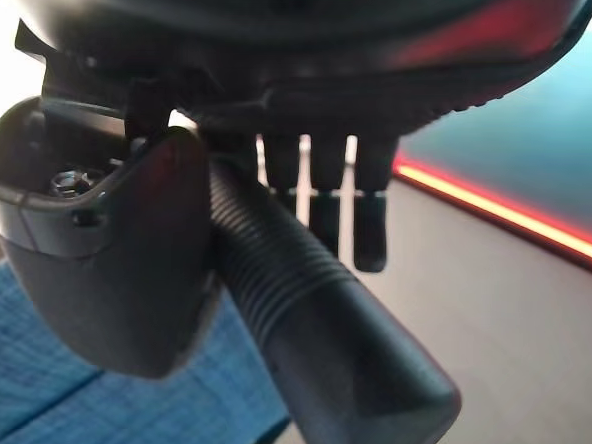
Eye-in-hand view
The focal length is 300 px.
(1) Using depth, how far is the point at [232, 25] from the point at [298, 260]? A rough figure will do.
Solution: Close to 2 in.
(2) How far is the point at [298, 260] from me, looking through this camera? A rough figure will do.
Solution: Looks like 3 in.
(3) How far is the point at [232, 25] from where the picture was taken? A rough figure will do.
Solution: I'd say 2 in.
